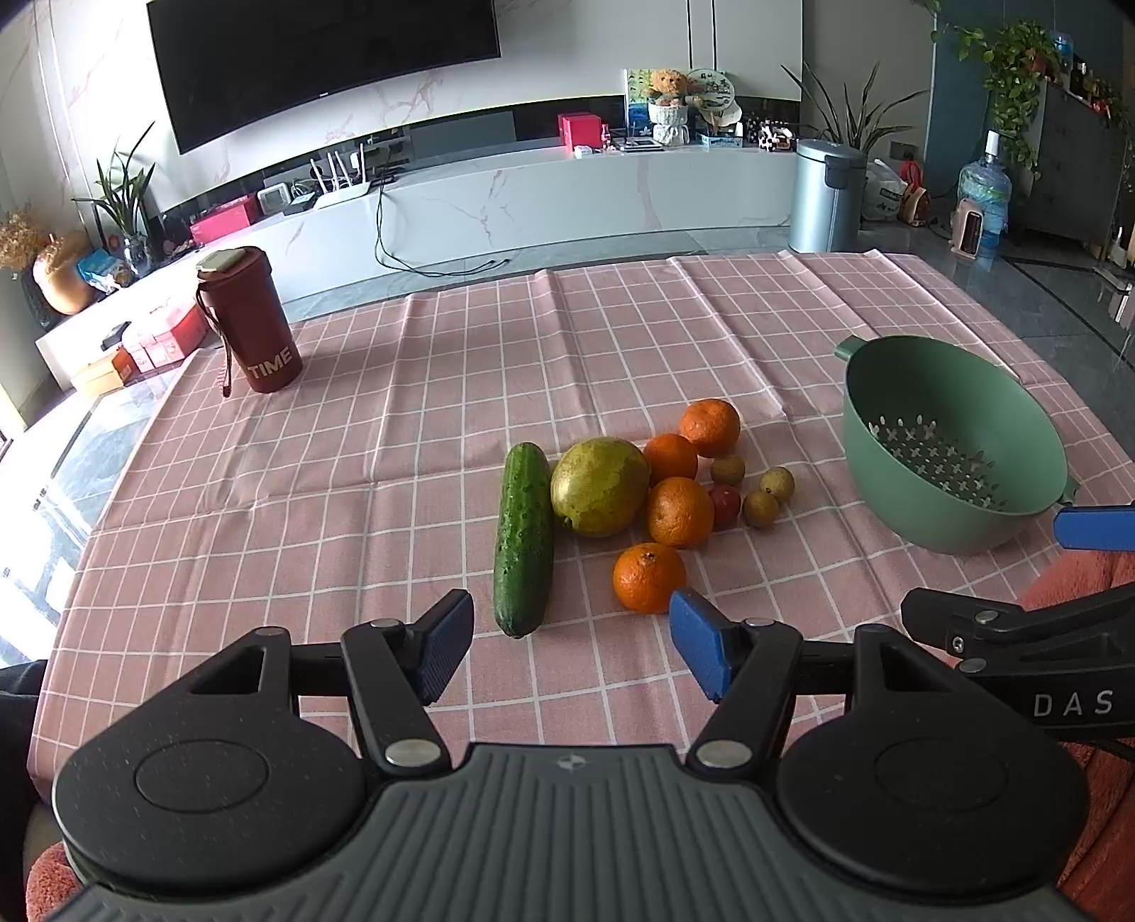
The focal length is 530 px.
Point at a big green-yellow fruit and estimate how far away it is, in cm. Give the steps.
Pixel: (599, 486)
Edges: (590, 537), (608, 437)
Size in pixels = √((608 − 590)² + (537 − 437)²) = 102 px
Real size ≈ 6.3 cm
Distance from the camera = focal length × real size / size in pixels = 530 × 6.3 / 102 = 32.7 cm
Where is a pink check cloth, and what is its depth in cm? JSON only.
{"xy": [396, 426], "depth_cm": 45.2}
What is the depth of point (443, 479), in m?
0.401
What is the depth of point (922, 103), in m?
1.561
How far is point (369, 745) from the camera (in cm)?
6.2
